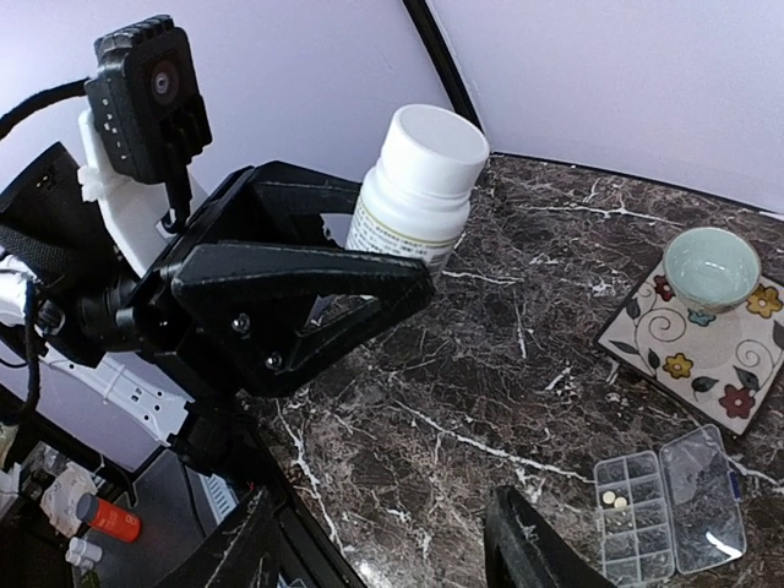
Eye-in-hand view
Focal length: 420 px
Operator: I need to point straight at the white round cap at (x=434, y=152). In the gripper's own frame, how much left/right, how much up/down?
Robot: right: 13 mm and up: 76 mm
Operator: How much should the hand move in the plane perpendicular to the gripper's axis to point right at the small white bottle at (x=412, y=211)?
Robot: right: 8 mm and up: 59 mm
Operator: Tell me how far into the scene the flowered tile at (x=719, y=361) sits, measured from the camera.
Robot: 346 mm
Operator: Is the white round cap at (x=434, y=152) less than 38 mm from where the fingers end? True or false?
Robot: false
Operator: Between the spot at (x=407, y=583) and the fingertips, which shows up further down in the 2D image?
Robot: the spot at (x=407, y=583)
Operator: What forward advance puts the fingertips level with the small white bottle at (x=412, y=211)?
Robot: 50 mm
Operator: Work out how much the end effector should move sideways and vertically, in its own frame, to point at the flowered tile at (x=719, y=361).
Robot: right: 364 mm and down: 127 mm
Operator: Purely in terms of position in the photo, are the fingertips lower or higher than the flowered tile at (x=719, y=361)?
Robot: lower
